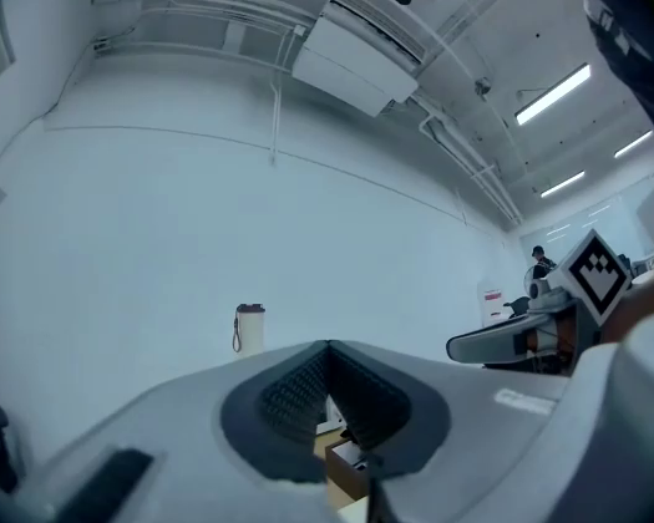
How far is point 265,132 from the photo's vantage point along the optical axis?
1.047 metres

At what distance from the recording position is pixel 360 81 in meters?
1.155

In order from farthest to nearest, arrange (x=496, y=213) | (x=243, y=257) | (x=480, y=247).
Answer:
(x=496, y=213) > (x=480, y=247) > (x=243, y=257)

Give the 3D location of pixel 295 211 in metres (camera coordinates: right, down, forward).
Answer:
(-0.173, -0.281, 1.012)

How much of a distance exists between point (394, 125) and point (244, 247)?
249.4 centimetres

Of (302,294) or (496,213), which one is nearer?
(302,294)

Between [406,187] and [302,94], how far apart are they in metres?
1.345

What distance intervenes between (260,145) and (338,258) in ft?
2.794

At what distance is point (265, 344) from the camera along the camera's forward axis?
76.1 centimetres

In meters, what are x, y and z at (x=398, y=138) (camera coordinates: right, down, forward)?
(0.882, -1.495, 1.966)

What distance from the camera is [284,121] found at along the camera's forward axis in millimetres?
1162

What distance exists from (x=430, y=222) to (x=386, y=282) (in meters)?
0.971

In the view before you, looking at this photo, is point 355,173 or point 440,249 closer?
point 355,173

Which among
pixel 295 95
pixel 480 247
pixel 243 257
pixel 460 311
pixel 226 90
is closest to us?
pixel 243 257

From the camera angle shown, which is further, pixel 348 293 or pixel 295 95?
pixel 295 95

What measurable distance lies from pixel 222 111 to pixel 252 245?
0.975 m

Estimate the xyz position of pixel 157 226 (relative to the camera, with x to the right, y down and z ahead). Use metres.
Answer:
(-0.740, -0.146, 0.643)

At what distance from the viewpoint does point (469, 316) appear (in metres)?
1.707

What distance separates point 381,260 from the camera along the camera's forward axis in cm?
123.6

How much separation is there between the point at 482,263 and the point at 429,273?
1592mm

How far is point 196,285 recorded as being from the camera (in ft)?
2.237

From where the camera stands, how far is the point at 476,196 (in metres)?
2.968

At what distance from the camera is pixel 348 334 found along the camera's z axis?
97.1 centimetres
